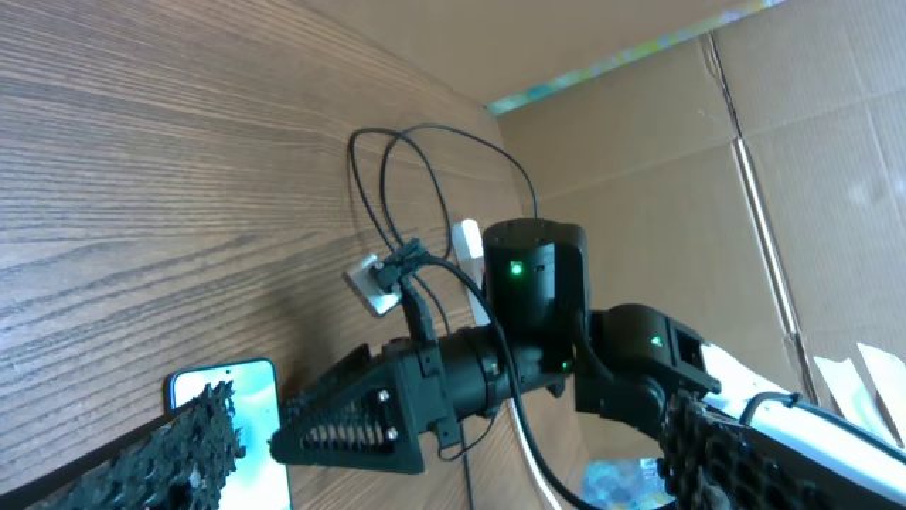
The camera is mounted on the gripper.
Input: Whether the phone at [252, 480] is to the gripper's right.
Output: No.
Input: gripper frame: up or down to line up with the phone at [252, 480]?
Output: Down.
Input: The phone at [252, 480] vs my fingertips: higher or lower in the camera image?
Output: Lower.
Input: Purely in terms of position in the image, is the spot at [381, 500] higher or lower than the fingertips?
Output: Lower.
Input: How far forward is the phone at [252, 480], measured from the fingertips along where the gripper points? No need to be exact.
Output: 13 centimeters.
